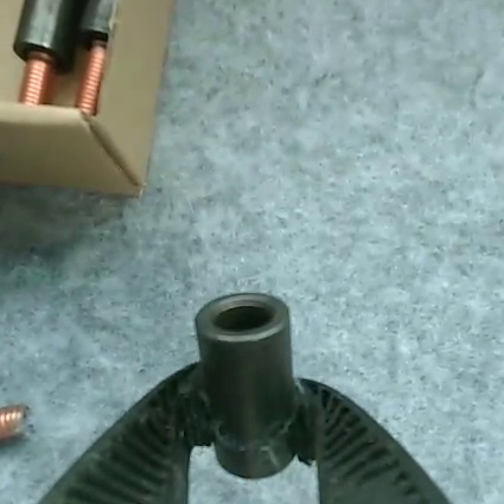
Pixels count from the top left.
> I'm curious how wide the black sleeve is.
0.7 inches or so.
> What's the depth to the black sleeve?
Approximately 4.0 inches.
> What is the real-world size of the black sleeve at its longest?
That's around 1.5 inches.
